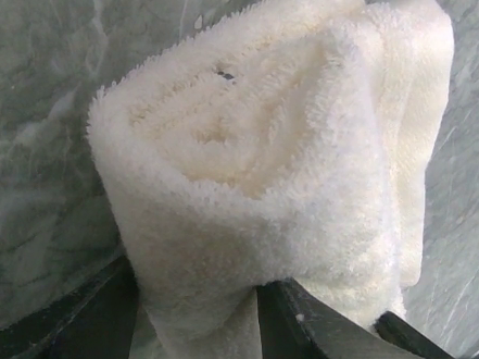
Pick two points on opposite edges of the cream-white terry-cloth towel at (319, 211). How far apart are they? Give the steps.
Actual size ≈ 10.8 cm
Edges: (226, 19), (373, 321)
Size in pixels = √((373 − 226)² + (321 − 19)²) = 336 px
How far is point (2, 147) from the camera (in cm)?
11.4
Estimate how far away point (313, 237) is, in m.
0.126
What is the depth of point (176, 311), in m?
0.137
